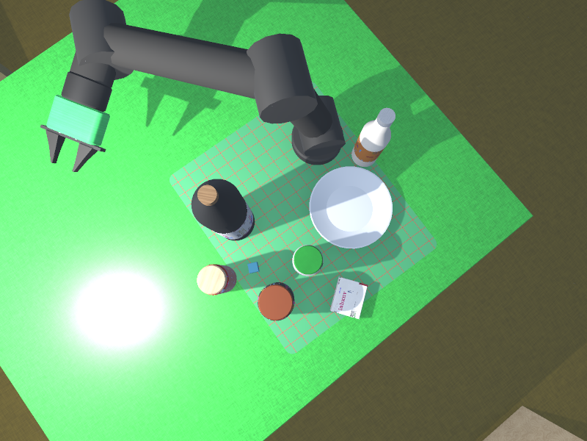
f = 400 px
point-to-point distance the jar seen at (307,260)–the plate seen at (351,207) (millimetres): 209
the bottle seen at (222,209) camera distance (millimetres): 651
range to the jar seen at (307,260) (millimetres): 776
